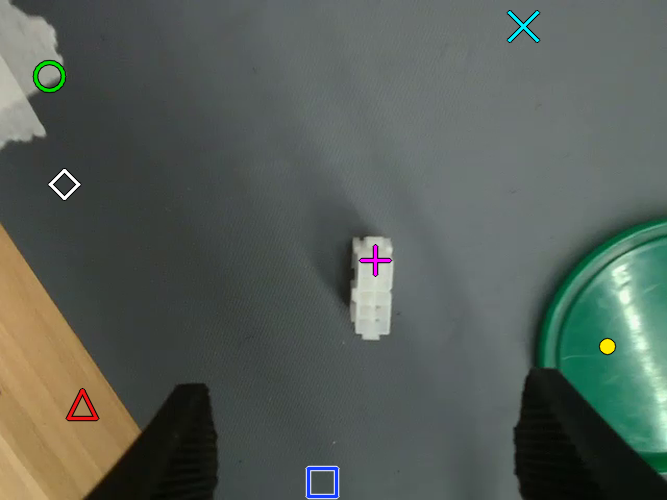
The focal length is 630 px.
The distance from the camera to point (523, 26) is 18 centimetres.
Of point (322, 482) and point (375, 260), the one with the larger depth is point (322, 482).
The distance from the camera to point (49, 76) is 18 centimetres.
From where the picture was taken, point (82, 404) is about 21 centimetres away.
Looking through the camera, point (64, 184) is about 19 centimetres away.
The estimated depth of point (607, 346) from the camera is 20 centimetres.
